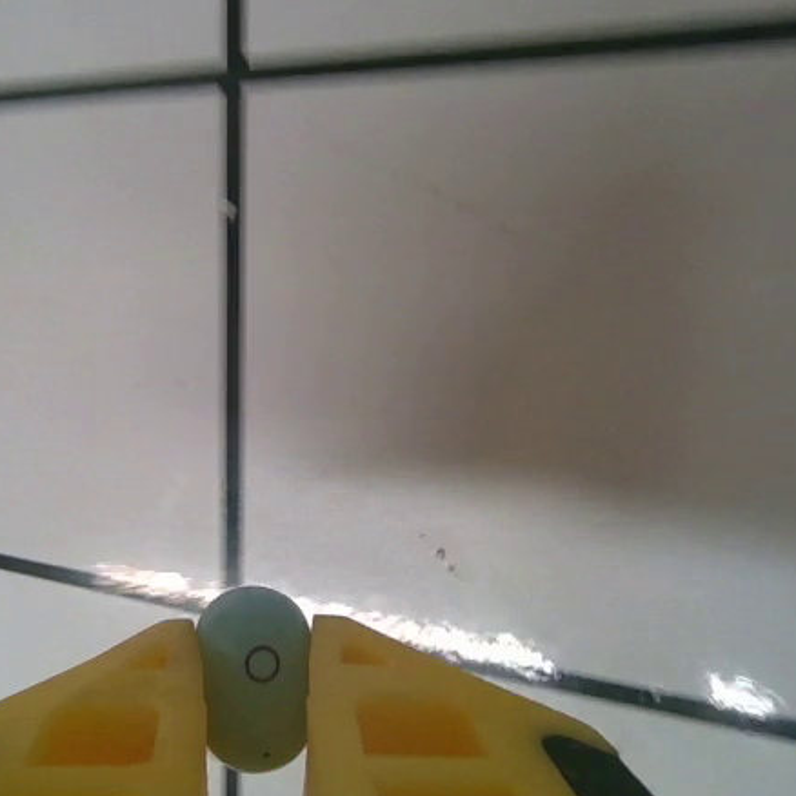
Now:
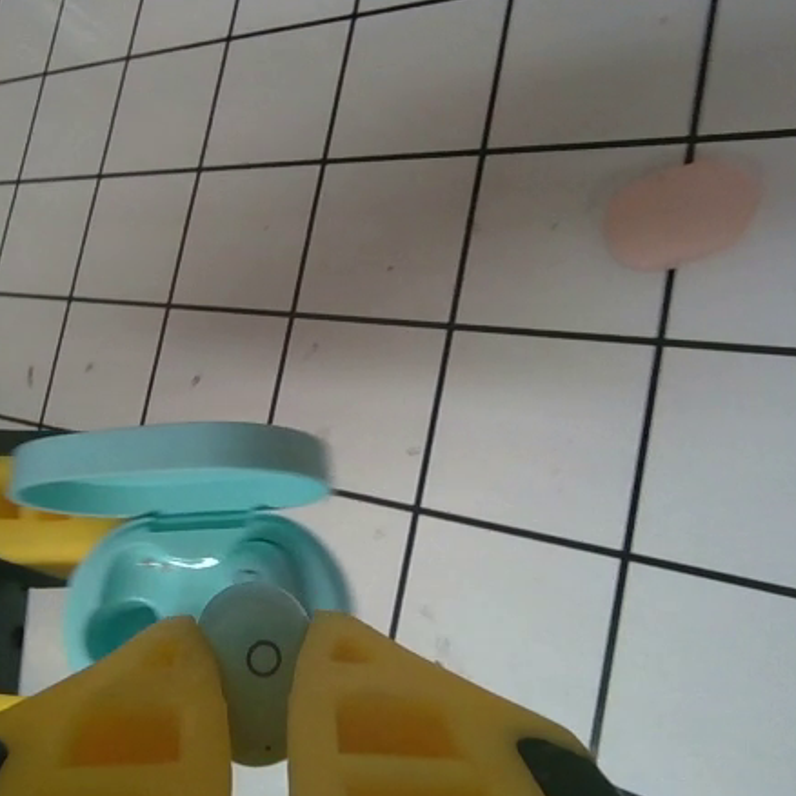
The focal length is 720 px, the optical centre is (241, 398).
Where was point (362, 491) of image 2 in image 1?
out of view
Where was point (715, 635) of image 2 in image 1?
out of view
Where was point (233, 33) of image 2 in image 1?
out of view
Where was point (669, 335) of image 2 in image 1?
out of view
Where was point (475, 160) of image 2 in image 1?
out of view
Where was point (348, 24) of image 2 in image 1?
out of view
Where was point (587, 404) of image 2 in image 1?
out of view
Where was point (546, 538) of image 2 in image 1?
out of view
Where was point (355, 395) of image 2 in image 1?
out of view
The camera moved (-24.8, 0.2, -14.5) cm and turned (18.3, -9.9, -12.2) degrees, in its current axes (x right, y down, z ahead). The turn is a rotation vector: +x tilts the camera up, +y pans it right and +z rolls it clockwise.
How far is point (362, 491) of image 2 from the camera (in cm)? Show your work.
Match in image 1: out of view, so can't triangulate
Depth ≈ 39.7 cm
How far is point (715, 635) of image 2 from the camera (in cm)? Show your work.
Match in image 1: out of view, so can't triangulate
Depth ≈ 29.9 cm
